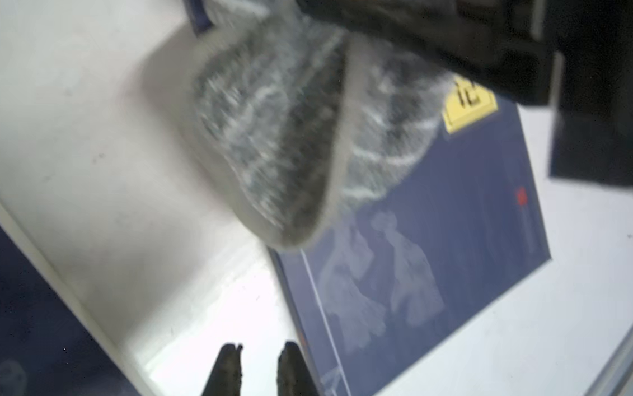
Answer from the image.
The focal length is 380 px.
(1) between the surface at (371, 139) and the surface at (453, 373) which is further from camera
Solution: The surface at (453, 373).
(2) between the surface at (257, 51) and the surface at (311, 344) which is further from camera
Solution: The surface at (311, 344).
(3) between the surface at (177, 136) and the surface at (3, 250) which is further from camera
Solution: The surface at (177, 136).
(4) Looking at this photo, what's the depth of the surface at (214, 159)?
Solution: 118 mm.
